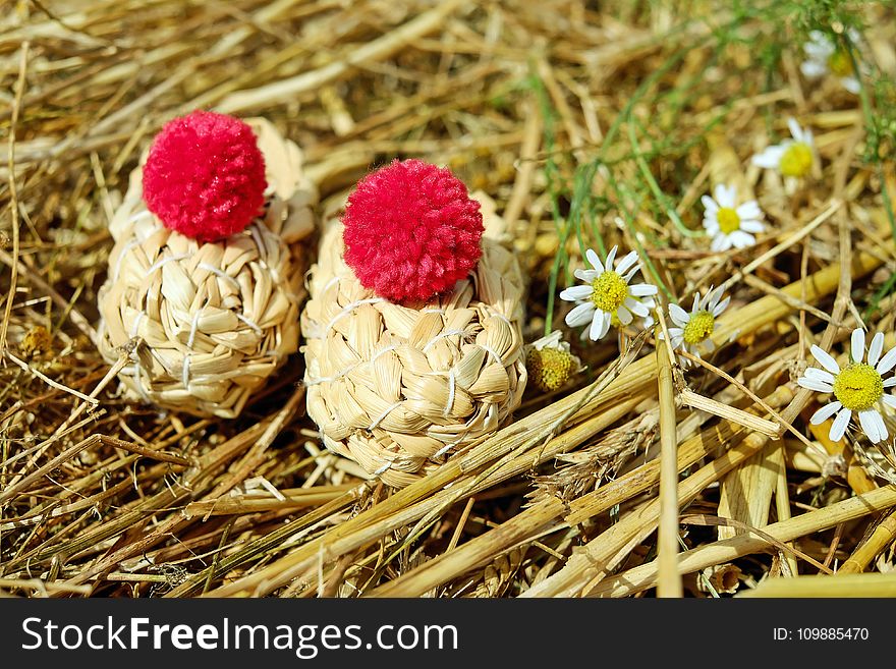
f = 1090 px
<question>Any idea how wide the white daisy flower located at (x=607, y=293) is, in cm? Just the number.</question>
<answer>1.9</answer>
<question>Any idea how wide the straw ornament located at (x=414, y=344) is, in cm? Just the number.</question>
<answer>4.6</answer>
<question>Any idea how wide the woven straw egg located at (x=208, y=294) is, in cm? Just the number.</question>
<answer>4.8</answer>
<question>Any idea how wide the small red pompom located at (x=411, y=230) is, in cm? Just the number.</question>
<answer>2.8</answer>
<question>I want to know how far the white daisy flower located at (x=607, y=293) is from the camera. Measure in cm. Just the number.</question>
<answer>22.8</answer>
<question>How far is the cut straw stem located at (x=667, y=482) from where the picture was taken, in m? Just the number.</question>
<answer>0.208</answer>
